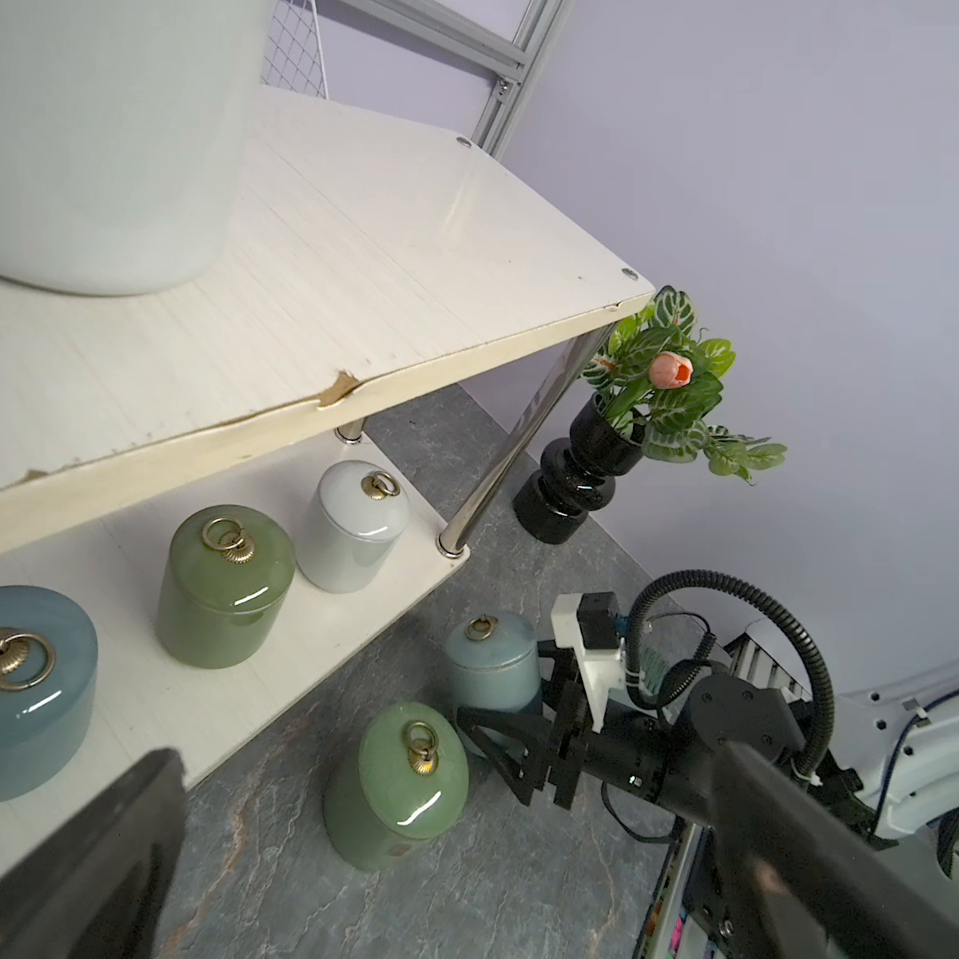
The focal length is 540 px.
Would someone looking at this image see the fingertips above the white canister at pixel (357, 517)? No.
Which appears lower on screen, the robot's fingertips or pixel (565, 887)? Pixel (565, 887).
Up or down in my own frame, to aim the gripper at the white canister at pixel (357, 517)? Down.
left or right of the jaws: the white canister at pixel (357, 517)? Left.
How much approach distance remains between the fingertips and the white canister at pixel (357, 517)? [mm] 273 mm.
